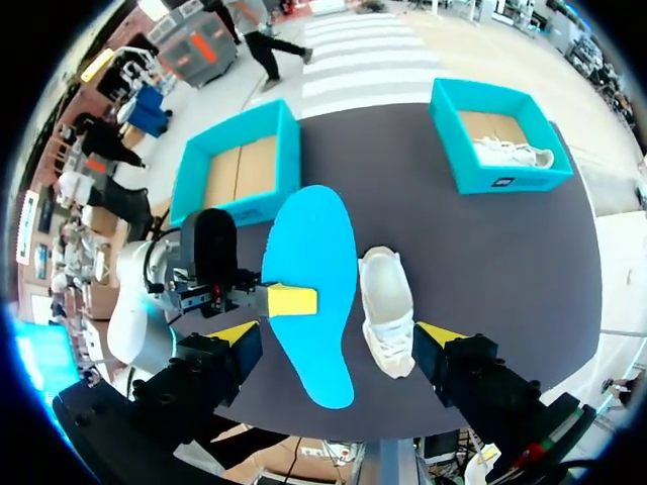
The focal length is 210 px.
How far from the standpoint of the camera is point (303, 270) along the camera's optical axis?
0.18 metres

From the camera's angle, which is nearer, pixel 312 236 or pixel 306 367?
pixel 312 236

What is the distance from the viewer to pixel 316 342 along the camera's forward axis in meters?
0.19

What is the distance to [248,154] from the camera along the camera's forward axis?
0.60 m

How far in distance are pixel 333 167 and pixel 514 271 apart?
0.55 metres

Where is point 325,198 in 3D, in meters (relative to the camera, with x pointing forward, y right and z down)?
(0.179, -0.011, -0.043)

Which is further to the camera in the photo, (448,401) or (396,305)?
(396,305)

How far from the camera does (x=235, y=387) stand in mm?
70

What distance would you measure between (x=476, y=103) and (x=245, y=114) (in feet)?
2.29

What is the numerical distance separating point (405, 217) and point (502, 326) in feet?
1.25

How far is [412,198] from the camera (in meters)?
0.49

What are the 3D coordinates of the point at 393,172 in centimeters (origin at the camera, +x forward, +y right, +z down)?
(50.5, 14.2, -19.4)

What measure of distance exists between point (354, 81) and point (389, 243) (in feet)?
6.00

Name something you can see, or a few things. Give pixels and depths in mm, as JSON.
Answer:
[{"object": "insole", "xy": [308, 273], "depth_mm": 178}, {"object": "cardboard floor", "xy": [238, 172], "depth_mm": 595}]

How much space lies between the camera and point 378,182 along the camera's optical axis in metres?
0.51

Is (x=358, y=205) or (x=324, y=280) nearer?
(x=324, y=280)

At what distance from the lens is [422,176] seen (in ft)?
1.60

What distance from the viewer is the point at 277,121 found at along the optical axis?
532 millimetres
